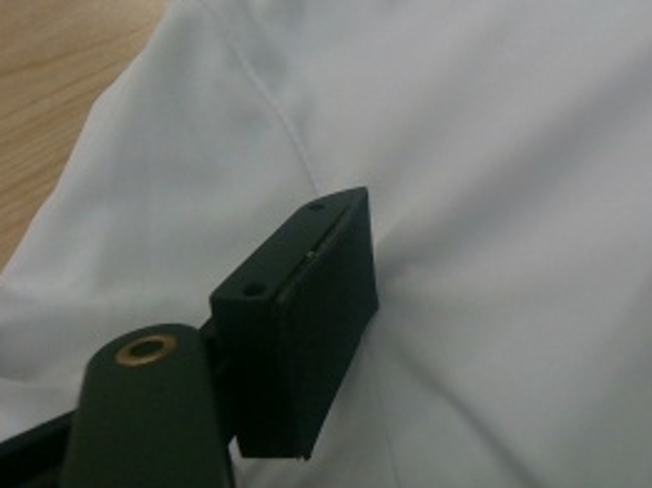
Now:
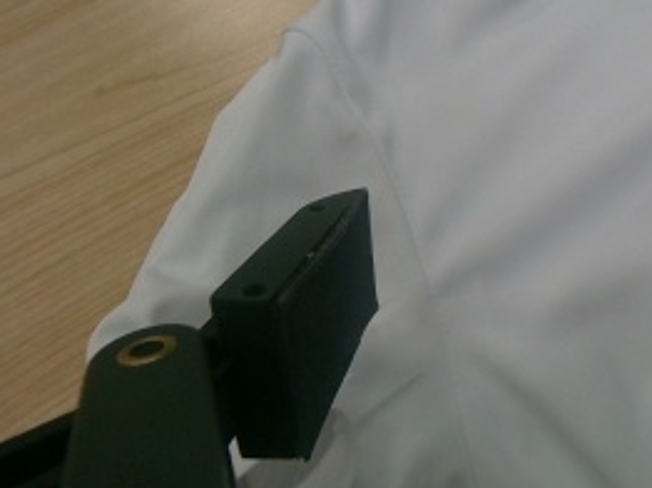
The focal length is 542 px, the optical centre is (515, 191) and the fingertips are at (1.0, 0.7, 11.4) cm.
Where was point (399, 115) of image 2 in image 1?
[317, 88]
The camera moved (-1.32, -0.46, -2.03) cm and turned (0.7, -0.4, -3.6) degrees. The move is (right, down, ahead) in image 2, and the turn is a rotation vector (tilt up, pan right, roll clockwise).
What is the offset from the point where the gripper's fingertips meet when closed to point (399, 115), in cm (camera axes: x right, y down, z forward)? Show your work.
Match in image 1: (317, 88)
Lens distortion: small
Corrected for the turn = (317, 88) rotated by (-0.7, 0.4, 3.6) degrees = (328, 83)
Shift in x = 328 - 399 = -71 px
Pixels from centre = 328 - 515 = -187 px
Depth = (focal length · move right - pixels from centre · move ahead) / shift = (542 · (-1.32) - (-187) · (-2.03)) / (-71) = (-715.44 - 379.61) / (-71) = -1095.05 / (-71) = 15.4 cm
Right of the camera = (x - centre x) · depth / focal length = (399 - 515) · 15.4 / 542 = -3.3 cm
Down from the camera = (y - centre y) · depth / focal length = (115 - 191) · 15.4 / 542 = -2.2 cm
Offset = (right, down, depth) - fingertips = (-3.3, -2.2, 15.4) - (1.0, 0.7, 11.4) = (-4.3, -2.9, 4.0) cm
Would closing now pinch that exact spot? no
